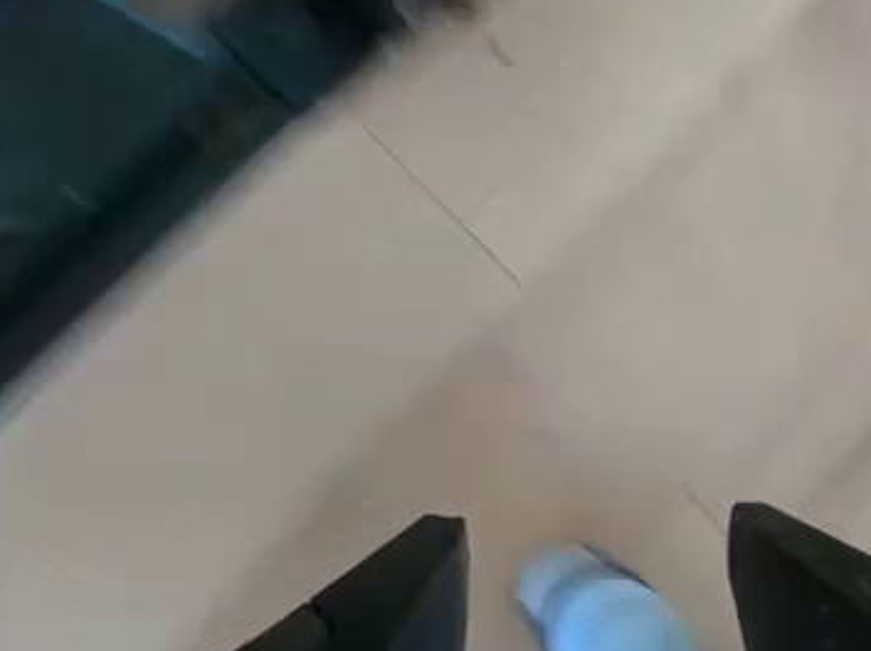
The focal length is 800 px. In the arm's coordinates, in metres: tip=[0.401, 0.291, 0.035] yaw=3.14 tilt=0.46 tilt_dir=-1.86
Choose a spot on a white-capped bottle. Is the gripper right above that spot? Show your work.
White-capped bottle: pixel (608, 634)
Going straight down, the gripper lands at: (561, 516)
Error right in the picture ≈ 0.000 m
Error up in the picture ≈ -0.014 m
Picture right, in the arm's axes = (cos(yaw), sin(yaw)) = (cos(3.14), sin(3.14)) = (-1.000, 0.002)
Picture up, in the arm's axes = (-sin(yaw), cos(yaw)) = (-0.002, -1.000)
Move = error right × picture right + error up × picture up = 0.000 × (-1.000, 0.002) + (-0.014) × (-0.002, -1.000) = (0.000, 0.014) m
Target = tip + move = (0.401, 0.291) + (0.000, 0.014) = (0.401, 0.305) m
Distance to move = √(0.000² + 0.014²) = 0.014 m
Lined up (within 0.02 m)? 0.014 < 0.02, so yes
